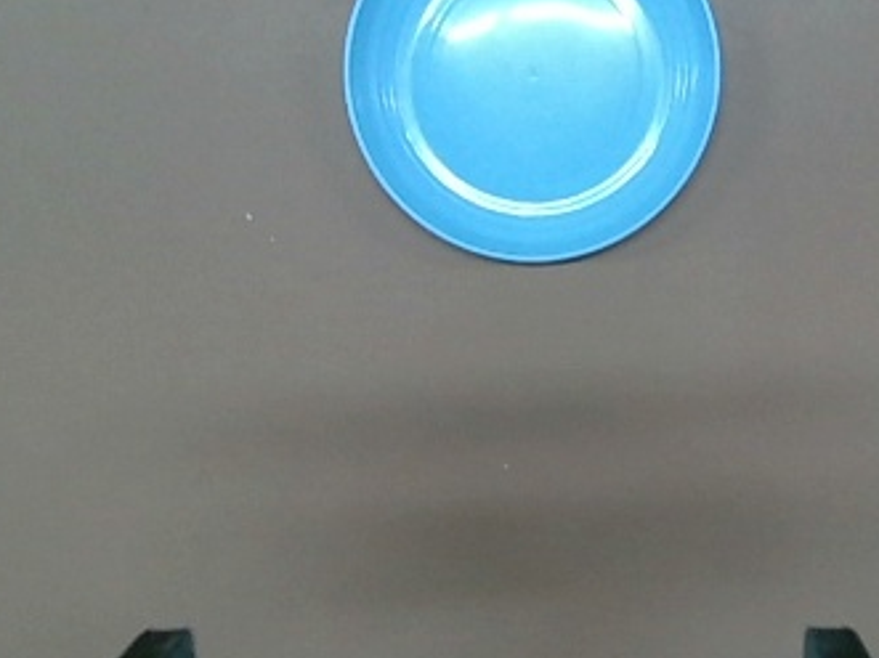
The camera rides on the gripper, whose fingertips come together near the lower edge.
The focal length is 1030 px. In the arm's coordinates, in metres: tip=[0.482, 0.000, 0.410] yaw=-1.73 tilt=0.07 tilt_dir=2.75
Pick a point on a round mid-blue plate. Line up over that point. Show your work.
Round mid-blue plate: at (535, 41)
Going straight down, the gripper lands at: (563, 258)
Error right in the image ≈ -0.014 m
Error up in the image ≈ 0.117 m
Image right, in the arm's axes = (cos(yaw), sin(yaw)) = (cos(-1.73), sin(-1.73)) = (-0.159, -0.987)
Image up, in the arm's axes = (-sin(yaw), cos(yaw)) = (0.987, -0.159)
Move = error right × image right + error up × image up = -0.014 × (-0.159, -0.987) + 0.117 × (0.987, -0.159) = (0.118, -0.005) m
Target = tip + move = (0.482, 0.000) + (0.118, -0.005) = (0.600, -0.005) m
Length of the move = √(0.118² + (-0.005)²) = 0.118 m
Lined up before the move (within 0.02 m)? 0.118 ≥ 0.02, so no
